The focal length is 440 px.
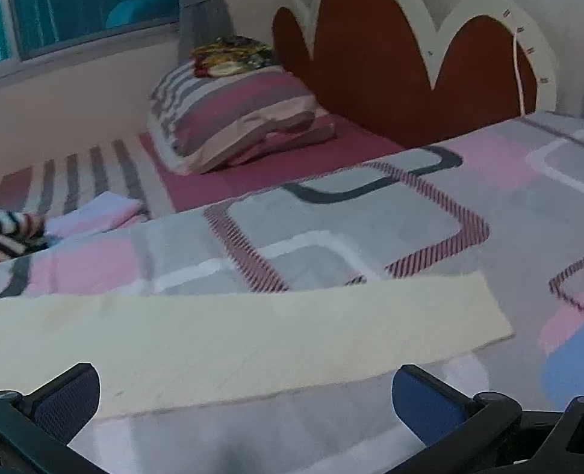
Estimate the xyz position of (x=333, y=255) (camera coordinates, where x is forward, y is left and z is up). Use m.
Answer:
(0.412, -0.038, -0.017)

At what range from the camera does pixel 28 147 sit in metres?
1.664

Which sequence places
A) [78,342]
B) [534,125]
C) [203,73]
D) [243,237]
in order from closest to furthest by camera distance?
[78,342]
[243,237]
[534,125]
[203,73]

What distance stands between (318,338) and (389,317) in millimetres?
58

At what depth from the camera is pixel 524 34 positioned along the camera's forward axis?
0.820 m

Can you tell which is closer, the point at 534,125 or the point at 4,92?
the point at 534,125

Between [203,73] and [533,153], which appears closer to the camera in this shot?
[533,153]

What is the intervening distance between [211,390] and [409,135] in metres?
1.163

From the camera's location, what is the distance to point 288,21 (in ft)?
5.699

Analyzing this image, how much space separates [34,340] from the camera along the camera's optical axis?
12.77 inches

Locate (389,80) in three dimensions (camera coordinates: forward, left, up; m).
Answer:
(1.288, -0.304, 0.474)

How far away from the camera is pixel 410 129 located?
50.35 inches

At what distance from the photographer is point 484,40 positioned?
92.0 cm

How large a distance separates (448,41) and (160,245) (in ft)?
3.083

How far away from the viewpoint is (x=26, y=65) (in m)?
1.561

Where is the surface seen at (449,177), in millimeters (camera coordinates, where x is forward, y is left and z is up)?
(541, -200, 76)

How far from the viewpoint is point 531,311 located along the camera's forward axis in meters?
0.322

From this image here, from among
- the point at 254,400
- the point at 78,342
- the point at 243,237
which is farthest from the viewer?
the point at 243,237

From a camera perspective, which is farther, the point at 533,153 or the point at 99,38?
the point at 99,38

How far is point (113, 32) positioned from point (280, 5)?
0.731 meters

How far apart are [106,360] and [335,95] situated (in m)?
1.459

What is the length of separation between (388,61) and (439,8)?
246 mm

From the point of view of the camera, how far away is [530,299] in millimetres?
333
